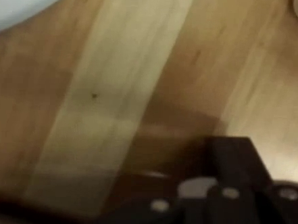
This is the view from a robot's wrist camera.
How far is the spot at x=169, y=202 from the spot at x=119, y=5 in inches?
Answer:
2.6in
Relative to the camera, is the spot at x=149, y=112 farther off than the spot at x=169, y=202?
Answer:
Yes
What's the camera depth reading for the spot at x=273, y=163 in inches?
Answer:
7.1in
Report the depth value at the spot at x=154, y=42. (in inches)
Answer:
6.3in
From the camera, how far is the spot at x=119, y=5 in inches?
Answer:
6.0in
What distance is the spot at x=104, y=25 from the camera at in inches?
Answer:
6.0in
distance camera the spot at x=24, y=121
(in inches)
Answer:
6.0in
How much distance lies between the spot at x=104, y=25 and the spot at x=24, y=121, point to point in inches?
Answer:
1.5in
